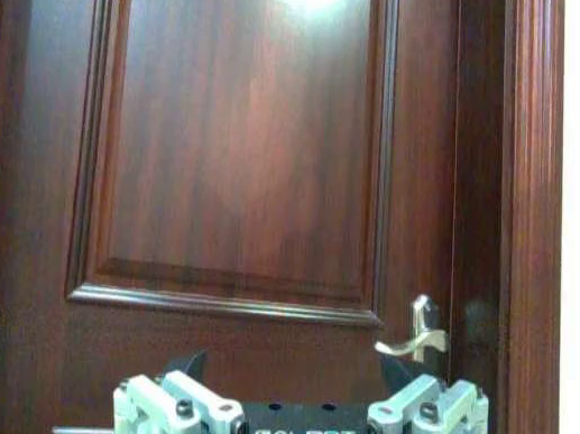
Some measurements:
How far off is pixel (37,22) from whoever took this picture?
Pixel (37,22) sits about 18.3 inches away.

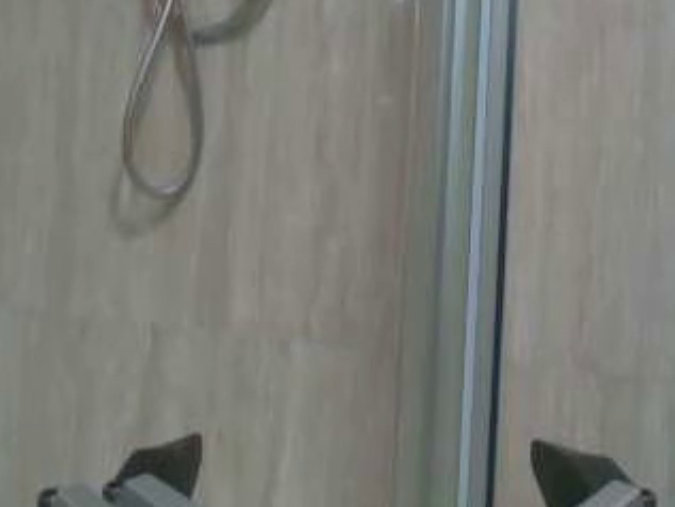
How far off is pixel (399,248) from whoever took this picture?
Pixel (399,248) sits about 41.6 inches away.

